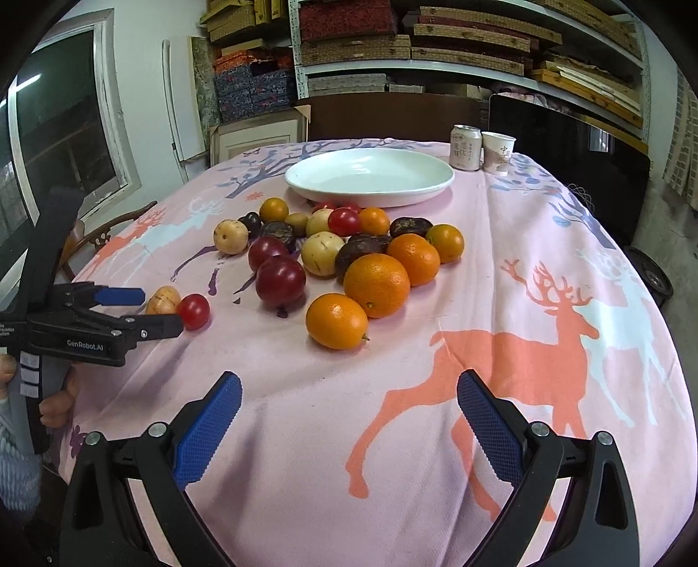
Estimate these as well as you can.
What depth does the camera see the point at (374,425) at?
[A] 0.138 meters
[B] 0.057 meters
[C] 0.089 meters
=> A
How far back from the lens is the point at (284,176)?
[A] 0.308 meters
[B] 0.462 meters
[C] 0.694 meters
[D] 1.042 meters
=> B
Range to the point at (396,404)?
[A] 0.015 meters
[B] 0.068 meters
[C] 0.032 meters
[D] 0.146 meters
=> D
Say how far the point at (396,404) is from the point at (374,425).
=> 0.018 meters
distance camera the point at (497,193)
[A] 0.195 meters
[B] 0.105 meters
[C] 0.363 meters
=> C
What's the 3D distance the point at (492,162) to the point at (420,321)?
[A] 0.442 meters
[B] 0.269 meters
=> A
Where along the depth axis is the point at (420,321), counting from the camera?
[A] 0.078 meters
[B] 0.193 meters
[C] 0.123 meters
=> B
